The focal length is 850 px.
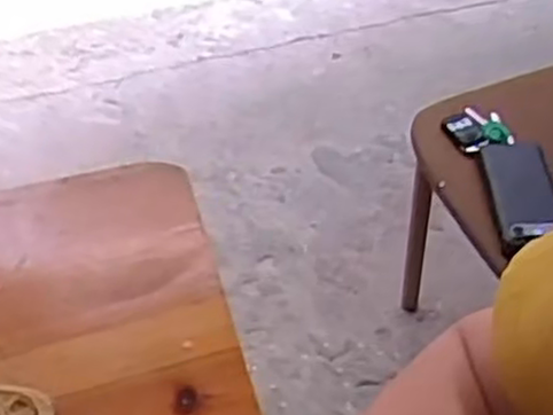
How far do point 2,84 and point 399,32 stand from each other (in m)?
0.833

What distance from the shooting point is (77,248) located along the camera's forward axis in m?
0.530

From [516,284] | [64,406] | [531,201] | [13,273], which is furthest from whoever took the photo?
[531,201]

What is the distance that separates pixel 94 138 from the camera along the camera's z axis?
5.184 ft

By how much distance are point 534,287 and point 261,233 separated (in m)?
1.068

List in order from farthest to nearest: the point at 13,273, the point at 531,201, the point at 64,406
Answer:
the point at 531,201, the point at 13,273, the point at 64,406

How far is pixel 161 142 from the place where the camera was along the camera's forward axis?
1588 millimetres

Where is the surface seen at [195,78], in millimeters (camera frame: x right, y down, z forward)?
(-163, -261, 1711)

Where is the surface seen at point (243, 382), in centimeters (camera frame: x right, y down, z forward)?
(-1.8, 9.4, 46.0)

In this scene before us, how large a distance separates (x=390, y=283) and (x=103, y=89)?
0.706 metres

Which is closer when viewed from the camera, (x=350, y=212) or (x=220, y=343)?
(x=220, y=343)

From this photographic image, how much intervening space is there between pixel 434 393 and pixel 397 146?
1.199 meters

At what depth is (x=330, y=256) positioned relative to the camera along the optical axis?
139.5 cm

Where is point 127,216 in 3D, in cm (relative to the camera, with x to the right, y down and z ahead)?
(-9.6, 0.6, 54.8)

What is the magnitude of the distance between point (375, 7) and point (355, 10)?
5.0cm

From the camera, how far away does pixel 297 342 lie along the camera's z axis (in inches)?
50.38

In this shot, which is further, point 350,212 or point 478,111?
point 350,212

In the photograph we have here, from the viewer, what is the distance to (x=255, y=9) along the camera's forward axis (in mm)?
1832

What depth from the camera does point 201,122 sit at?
1.609 metres

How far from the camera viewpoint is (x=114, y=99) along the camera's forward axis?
1636mm

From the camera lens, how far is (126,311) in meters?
0.499

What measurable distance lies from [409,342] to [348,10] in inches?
32.89

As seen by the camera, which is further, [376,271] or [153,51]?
[153,51]
